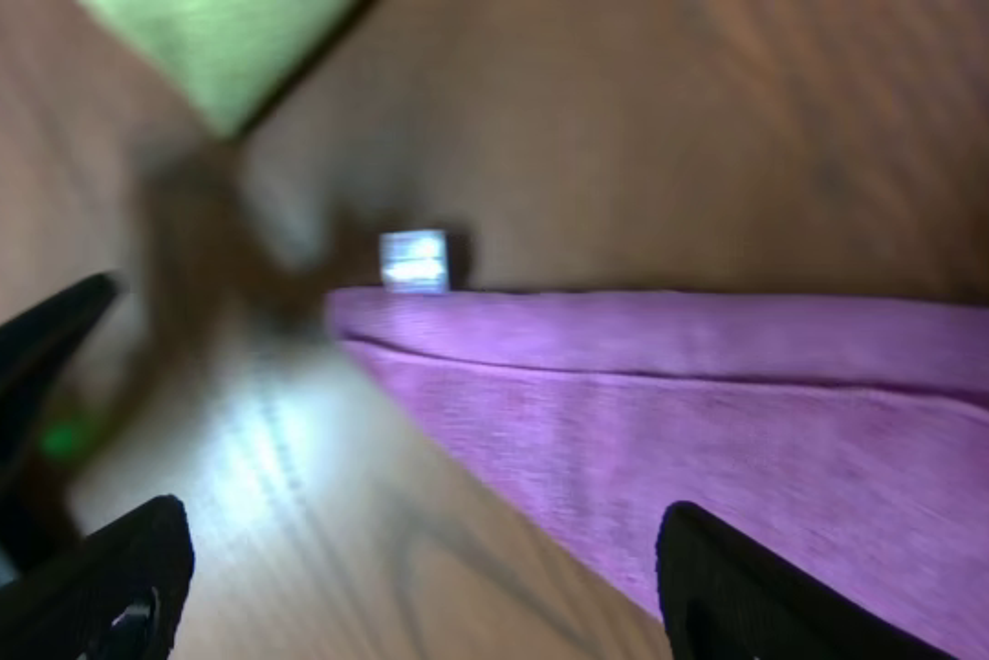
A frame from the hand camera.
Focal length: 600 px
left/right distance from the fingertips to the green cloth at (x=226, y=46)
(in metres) left: 0.076 m
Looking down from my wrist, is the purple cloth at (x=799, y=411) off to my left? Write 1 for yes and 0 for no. 0
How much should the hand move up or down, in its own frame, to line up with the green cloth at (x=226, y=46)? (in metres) up: 0.075 m
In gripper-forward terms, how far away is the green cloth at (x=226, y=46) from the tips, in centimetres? 18.2 cm
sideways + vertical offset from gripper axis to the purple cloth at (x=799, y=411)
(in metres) right: 0.148 m, down: 0.055 m
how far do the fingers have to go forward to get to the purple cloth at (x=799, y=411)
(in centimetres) 12.5 cm
